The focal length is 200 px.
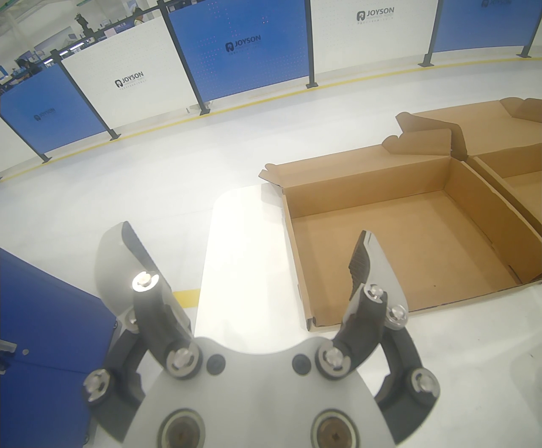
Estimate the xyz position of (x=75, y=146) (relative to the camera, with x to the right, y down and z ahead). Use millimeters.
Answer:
(-3042, -1244, 3085)

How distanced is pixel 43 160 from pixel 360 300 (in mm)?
4956

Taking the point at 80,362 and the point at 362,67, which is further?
the point at 362,67

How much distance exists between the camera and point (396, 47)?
7.382ft

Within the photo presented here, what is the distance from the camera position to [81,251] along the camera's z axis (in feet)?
5.040

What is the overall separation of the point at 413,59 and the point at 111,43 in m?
3.675

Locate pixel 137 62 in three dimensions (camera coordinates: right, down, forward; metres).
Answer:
(-1.497, -1.913, 2.262)

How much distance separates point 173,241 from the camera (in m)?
1.432

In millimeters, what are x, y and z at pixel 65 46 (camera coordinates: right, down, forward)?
(-2328, -2078, 2069)

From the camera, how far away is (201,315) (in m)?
0.319

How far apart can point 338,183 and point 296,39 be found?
2.690m

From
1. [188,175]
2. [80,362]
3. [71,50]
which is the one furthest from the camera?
[71,50]

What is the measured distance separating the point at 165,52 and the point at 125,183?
1.580 m

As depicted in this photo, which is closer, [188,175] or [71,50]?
[188,175]

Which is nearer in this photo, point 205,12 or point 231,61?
point 205,12

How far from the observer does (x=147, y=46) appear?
2.143 meters

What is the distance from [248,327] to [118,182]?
2.428m

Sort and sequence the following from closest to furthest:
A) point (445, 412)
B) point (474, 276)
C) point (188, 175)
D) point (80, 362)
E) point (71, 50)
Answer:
point (445, 412)
point (474, 276)
point (80, 362)
point (188, 175)
point (71, 50)

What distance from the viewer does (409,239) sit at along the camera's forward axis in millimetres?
328

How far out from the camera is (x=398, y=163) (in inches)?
14.20

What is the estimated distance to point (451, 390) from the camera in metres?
0.203

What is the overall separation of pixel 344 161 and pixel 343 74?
288.1cm

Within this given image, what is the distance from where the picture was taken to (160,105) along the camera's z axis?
2704 mm
